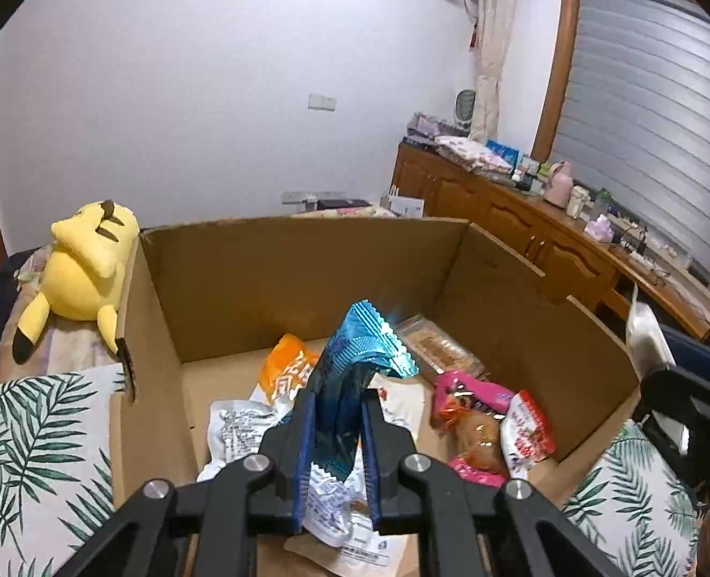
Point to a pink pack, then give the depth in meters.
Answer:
[472, 399], 0.250 meters

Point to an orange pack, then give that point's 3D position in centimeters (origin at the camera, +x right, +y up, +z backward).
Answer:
(287, 369), at (-5.4, -6.4, -25.4)

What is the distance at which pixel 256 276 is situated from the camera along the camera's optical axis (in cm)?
24.8

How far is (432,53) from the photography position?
1759 mm

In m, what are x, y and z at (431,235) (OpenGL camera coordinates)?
(0.074, 0.052, -0.311)

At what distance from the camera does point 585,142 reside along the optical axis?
137.7 centimetres

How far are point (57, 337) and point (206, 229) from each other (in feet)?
2.065

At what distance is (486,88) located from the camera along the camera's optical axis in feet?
5.353

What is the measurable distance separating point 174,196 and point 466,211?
5.244 feet

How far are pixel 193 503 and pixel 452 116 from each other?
2.568 metres

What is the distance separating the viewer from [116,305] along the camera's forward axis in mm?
602

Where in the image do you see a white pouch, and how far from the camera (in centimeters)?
(236, 426), 18.3 centimeters

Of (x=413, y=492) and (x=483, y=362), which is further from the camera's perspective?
(x=483, y=362)

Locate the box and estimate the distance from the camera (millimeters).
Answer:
(289, 270), 259 millimeters

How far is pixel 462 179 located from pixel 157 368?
69.86 inches

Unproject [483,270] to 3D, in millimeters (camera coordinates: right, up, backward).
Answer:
(129, 20, -314)

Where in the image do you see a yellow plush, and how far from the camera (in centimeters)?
[86,265], 52.1 centimeters

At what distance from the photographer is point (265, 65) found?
1.416m

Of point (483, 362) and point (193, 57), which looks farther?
point (193, 57)

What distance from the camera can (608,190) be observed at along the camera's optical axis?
131.8 cm

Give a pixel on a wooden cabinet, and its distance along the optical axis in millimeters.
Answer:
(531, 216), 1335 millimeters

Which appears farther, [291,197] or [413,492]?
[291,197]

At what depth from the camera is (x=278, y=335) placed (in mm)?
289
